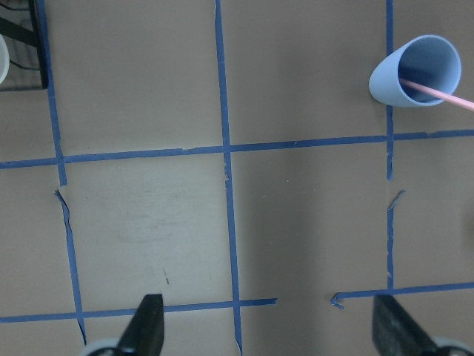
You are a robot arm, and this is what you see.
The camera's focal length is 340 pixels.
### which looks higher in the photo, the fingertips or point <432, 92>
Point <432, 92>.

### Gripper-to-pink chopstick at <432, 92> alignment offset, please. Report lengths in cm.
Right 21.8 centimeters and up 13.4 centimeters.

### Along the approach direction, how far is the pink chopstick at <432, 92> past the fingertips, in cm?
26.2 centimeters.

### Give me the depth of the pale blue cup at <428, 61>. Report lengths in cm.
43.4 centimeters.

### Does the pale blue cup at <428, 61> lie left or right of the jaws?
Right.

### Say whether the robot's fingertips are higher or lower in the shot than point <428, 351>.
Higher.

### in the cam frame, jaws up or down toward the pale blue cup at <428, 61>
Up.

